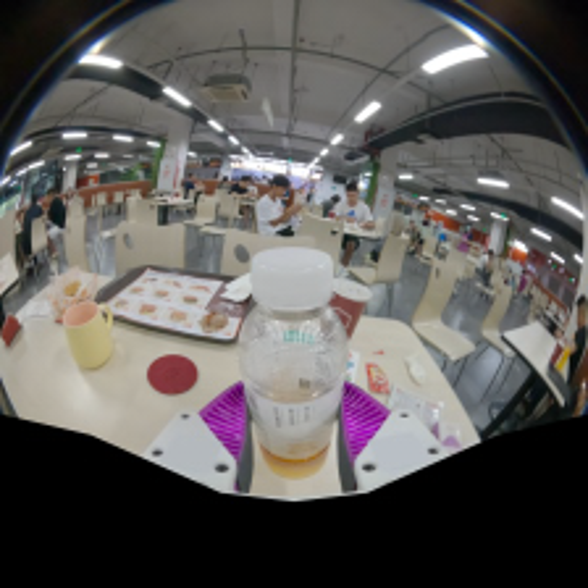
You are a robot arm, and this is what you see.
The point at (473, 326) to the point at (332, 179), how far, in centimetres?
Best guess: 660.8 centimetres.
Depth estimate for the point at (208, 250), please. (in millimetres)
Roughly 3536 millimetres from the viewpoint.
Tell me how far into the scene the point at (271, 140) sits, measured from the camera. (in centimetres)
The depth is 654.7 centimetres.
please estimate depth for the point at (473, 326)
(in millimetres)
The camera is 2646 millimetres from the point at (473, 326).
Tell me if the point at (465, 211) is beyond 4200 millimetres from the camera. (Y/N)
Y
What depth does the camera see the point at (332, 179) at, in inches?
The point at (332, 179) sits about 287.0 inches away.
